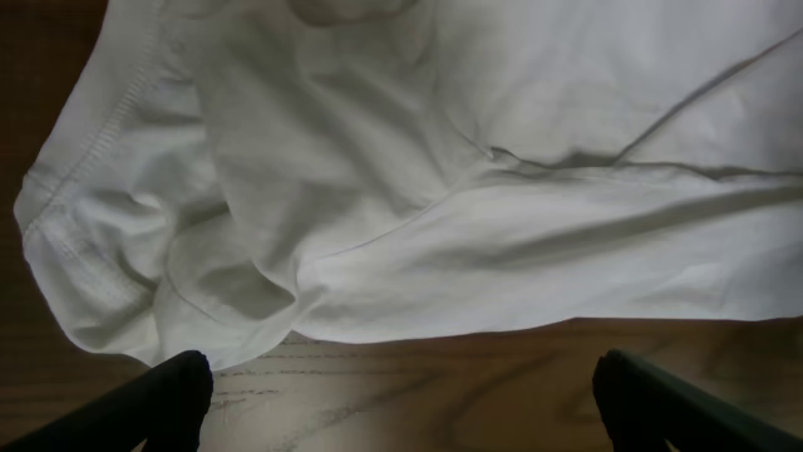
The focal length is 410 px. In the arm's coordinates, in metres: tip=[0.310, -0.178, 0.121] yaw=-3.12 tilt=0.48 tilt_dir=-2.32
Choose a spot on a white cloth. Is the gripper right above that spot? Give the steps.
White cloth: at (341, 170)
Where the gripper would land: (323, 266)
Gap right in the picture ≈ 0.009 m
Gap up in the picture ≈ 0.049 m
Picture right, in the arm's axes = (cos(yaw), sin(yaw)) = (cos(-3.12), sin(-3.12)) = (-1.000, -0.022)
Picture up, in the arm's axes = (-sin(yaw), cos(yaw)) = (0.022, -1.000)
Move = gap right × picture right + gap up × picture up = 0.009 × (-1.000, -0.022) + 0.049 × (0.022, -1.000) = (-0.008, -0.049) m
New position = tip + move = (0.310, -0.178) + (-0.008, -0.049) = (0.302, -0.227) m
Length of the move = √((-0.008)² + (-0.049)²) = 0.050 m
Lined up (within 0.02 m)? 0.050 ≥ 0.02, so no
